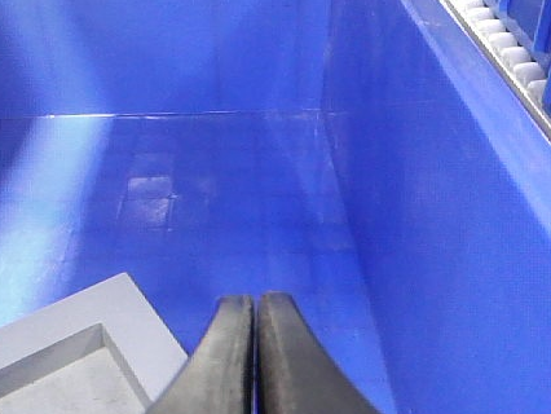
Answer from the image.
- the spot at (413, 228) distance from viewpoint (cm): 28.5
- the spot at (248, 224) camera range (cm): 42.6
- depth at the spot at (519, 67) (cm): 61.7
